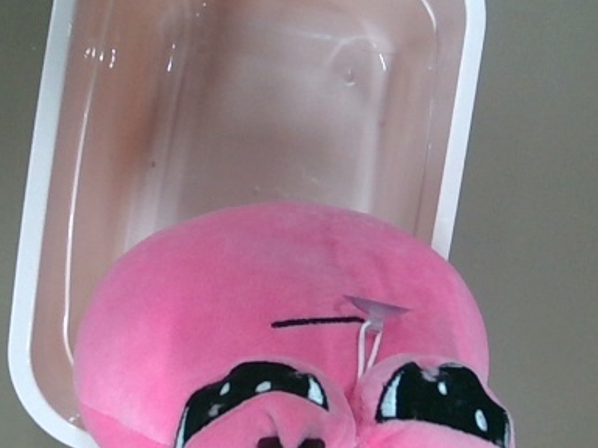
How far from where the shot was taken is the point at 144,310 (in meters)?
0.212

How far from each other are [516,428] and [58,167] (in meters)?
0.408

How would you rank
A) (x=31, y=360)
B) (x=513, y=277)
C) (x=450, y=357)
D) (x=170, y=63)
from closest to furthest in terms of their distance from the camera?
(x=450, y=357) → (x=31, y=360) → (x=170, y=63) → (x=513, y=277)

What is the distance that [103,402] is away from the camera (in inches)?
7.92

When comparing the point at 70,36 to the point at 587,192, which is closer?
the point at 70,36

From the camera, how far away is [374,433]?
0.161 meters

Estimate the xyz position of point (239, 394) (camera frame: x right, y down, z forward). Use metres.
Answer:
(-0.016, 0.046, 0.162)

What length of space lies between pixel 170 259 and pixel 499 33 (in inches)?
14.71

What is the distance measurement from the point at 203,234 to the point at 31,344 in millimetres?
158

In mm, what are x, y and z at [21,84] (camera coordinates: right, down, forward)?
(-209, -104, 468)

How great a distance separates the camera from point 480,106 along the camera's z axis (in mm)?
486

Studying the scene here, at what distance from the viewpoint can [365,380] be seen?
18.0 cm

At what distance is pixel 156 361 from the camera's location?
7.84 inches

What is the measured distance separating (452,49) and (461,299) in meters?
0.209

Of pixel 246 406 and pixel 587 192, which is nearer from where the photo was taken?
pixel 246 406

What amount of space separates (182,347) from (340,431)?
0.223ft

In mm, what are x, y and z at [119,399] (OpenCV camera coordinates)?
(-59, 58, 198)

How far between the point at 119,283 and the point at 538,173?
37.9cm

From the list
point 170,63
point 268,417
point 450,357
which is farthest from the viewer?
point 170,63

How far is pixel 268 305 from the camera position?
8.13 inches

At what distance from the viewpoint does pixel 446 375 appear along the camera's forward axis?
0.561 ft

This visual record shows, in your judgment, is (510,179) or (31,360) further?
(510,179)

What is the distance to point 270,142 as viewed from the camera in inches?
18.57
